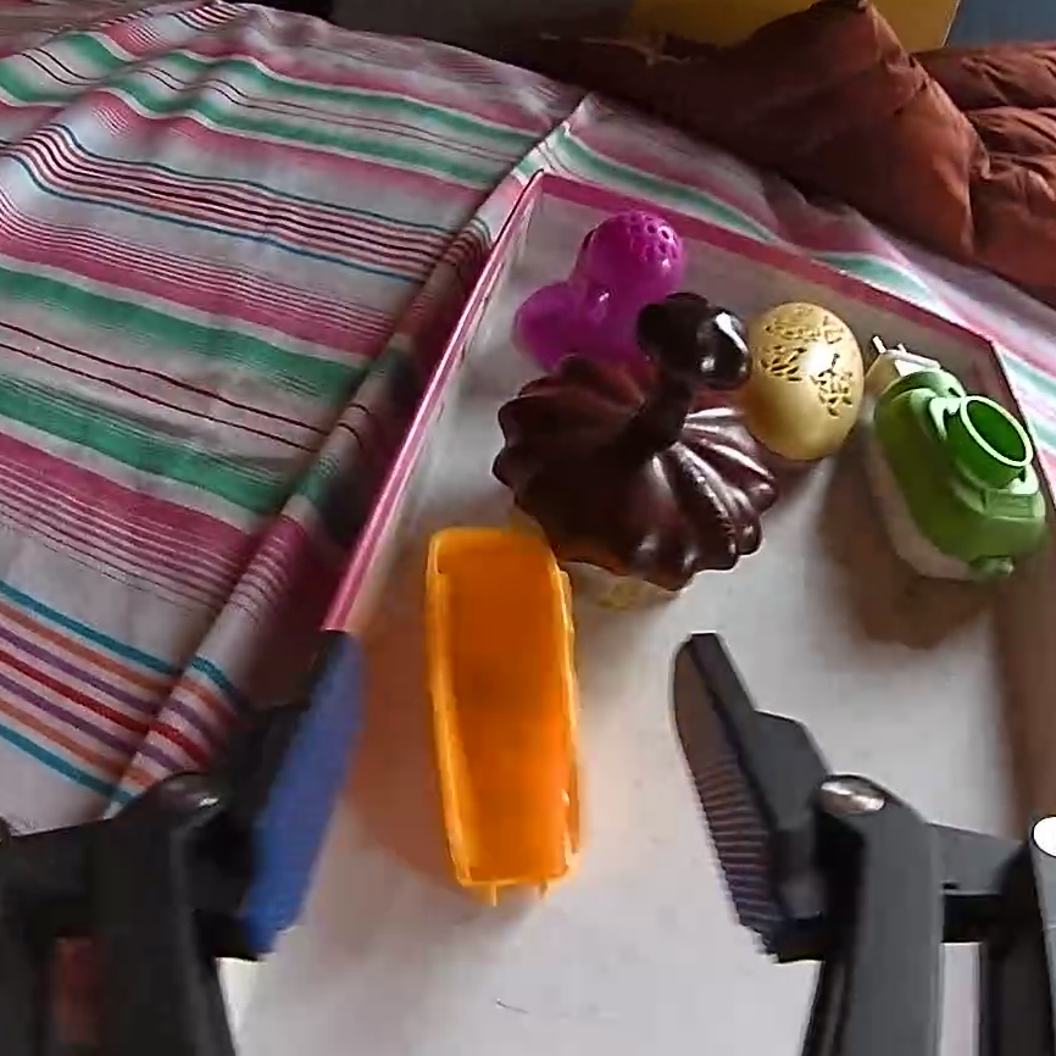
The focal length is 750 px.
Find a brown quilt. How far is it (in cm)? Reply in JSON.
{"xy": [1032, 162], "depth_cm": 37.6}
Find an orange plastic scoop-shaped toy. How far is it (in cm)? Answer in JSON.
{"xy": [496, 592], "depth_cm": 13.9}
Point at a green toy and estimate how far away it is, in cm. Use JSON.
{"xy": [950, 460], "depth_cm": 18.2}
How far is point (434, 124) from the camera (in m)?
0.32
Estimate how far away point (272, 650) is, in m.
0.14
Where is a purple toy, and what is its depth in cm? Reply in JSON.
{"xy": [632, 256], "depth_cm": 20.4}
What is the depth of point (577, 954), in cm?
11.8
